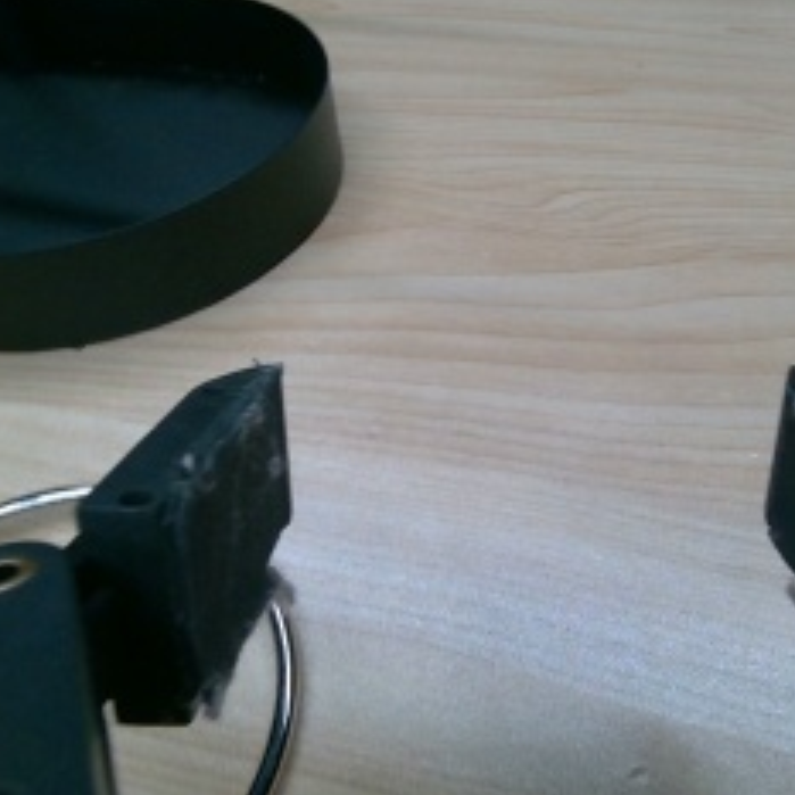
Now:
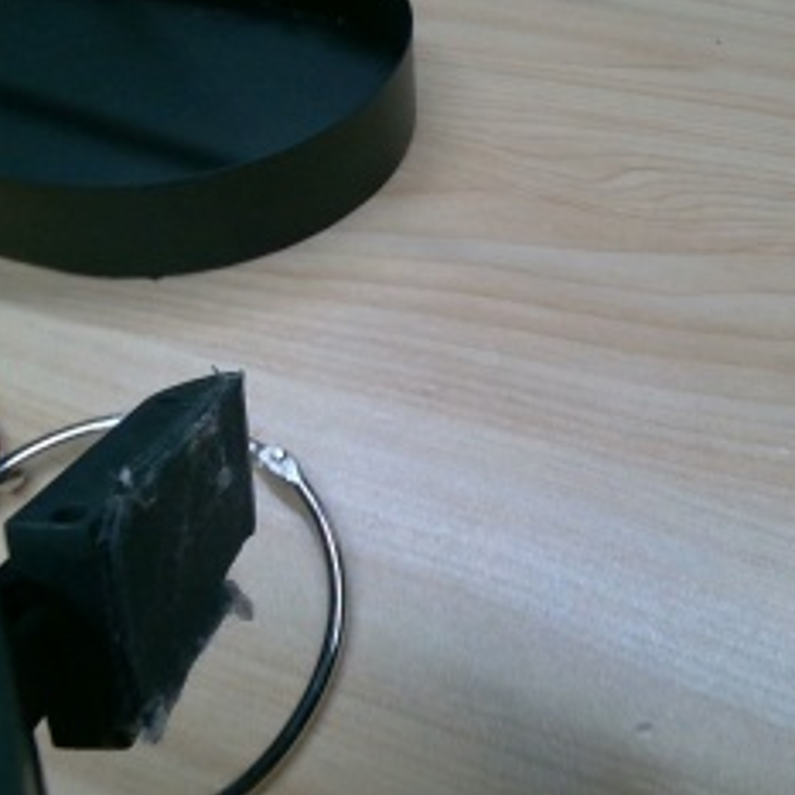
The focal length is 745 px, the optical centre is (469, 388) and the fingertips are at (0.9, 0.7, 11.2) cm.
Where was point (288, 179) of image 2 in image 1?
[210, 228]
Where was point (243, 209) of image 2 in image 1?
[166, 264]
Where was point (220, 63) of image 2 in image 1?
[138, 128]
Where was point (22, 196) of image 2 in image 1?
out of view
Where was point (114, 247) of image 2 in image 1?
[31, 317]
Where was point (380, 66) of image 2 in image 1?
[300, 111]
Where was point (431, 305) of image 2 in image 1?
[371, 345]
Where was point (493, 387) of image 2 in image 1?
[442, 422]
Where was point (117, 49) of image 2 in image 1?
[32, 125]
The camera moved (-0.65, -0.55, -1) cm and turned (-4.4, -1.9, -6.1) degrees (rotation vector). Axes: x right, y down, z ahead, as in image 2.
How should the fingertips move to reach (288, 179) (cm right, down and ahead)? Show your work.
Same point in image 1: (210, 228)
Lens distortion: small
Corrected for the turn = (210, 228) rotated by (4.4, 1.9, 6.1) degrees = (254, 143)
Disparity in y = 143 - 179 = -36 px
Pixels from centre = 143 - 388 = -245 px
Depth = (focal length * move down - pixels from centre * move ahead) / disparity = (745 * (-0.55) - (-245) * (-1)) / (-36) = (-409.75 - 245) / (-36) = -654.75 / (-36) = 18.2 cm
Right of the camera = (x - centre x) * depth / focal length = (288 - 469) * 18.2 / 745 = -4.4 cm
Down from the camera = (y - centre y) * depth / focal length = (179 - 388) * 18.2 / 745 = -5.1 cm
Offset = (right, down, depth) - fingertips = (-4.4, -5.1, 18.2) - (0.9, 0.7, 11.2) = (-5.3, -5.8, 7.0) cm
Between the fingers? no
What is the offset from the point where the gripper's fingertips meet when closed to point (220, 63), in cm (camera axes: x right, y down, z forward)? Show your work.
Same point in image 1: (138, 128)
Lens distortion: small
Corrected for the turn = (138, 128) rotated by (4.4, 1.9, 6.1) degrees = (190, 33)
Disparity in x = 190 - 220 = -30 px
Pixels from centre = 190 - 469 = -279 px
Depth = (focal length * move right - pixels from centre * move ahead) / disparity = (745 * (-0.65) - (-279) * (-1)) / (-30) = (-484.25 - 279) / (-30) = -763.25 / (-30) = 25.4 cm
Right of the camera: about -8.6 cm
Down from the camera: about -11.2 cm
Offset = (right, down, depth) - fingertips = (-8.6, -11.2, 25.4) - (0.9, 0.7, 11.2) = (-9.5, -11.9, 14.2) cm
Between the fingers? no
